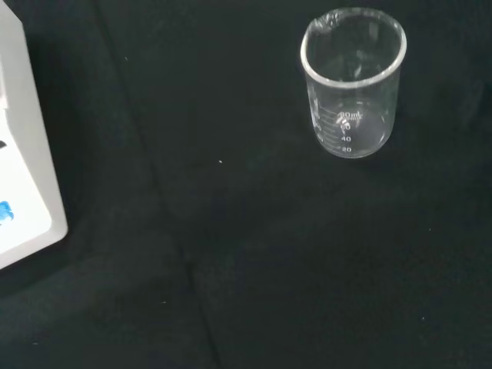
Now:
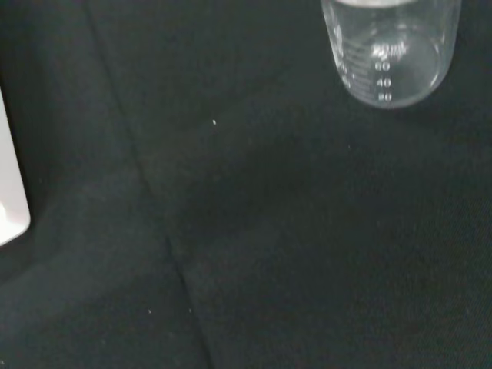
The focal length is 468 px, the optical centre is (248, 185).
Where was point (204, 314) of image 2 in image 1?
[208, 303]
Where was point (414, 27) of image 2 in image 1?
[367, 103]
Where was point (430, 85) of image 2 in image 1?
[378, 143]
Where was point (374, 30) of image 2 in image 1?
[341, 103]
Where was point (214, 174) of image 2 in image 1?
[219, 199]
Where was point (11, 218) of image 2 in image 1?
[55, 228]
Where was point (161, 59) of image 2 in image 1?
[179, 113]
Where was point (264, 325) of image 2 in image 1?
[255, 311]
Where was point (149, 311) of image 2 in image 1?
[164, 302]
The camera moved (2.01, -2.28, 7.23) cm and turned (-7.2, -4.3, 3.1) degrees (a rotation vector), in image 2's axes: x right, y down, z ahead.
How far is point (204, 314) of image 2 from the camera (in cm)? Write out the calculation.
Match in image 1: (208, 303)
Lens distortion: small
With the camera's turn undone = (208, 303) rotated by (7.2, 4.3, -3.1) degrees = (248, 243)
Shift in y = 243 - 314 = -71 px
Pixels from centre = 243 - 185 = 58 px
Depth = (focal length * move down - pixels from centre * move ahead) / shift = (468 * (-2.28) - 58 * 7.23) / (-71) = (-1067.04 - 419.34) / (-71) = -1486.38 / (-71) = 20.9 cm
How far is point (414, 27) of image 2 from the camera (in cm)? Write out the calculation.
Match in image 1: (367, 103)
Lens distortion: small
With the camera's turn undone = (367, 103) rotated by (7.2, 4.3, -3.1) degrees = (403, 30)
Shift in x = 403 - 414 = -11 px
Pixels from centre = 403 - 248 = 155 px
Depth = (focal length * move right - pixels from centre * move ahead) / shift = (468 * 2.01 - 155 * 7.23) / (-11) = (940.68 - 1120.65) / (-11) = -179.97 / (-11) = 16.4 cm
